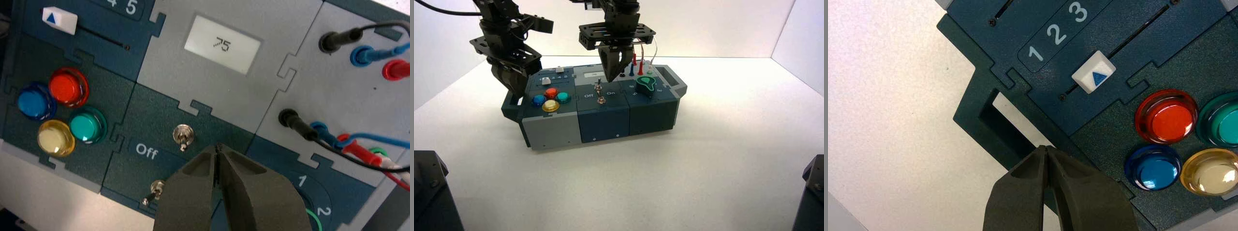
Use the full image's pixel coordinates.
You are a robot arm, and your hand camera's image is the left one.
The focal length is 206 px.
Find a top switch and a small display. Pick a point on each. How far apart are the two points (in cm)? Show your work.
Top switch: pixel (183, 136), depth ≈ 15.8 cm
Small display: pixel (222, 44), depth ≈ 14.4 cm
Difference in the image plane ≈ 7.2 cm
Depth difference = 15.8 − 14.4 = 1.4 cm
Straight-line distance = √(difference in the image plane² + depth difference²) = √(7.2² + 1.4²) = 7.3 cm
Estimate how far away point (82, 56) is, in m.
0.157
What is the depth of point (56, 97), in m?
0.158
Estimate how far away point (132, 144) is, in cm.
16.8
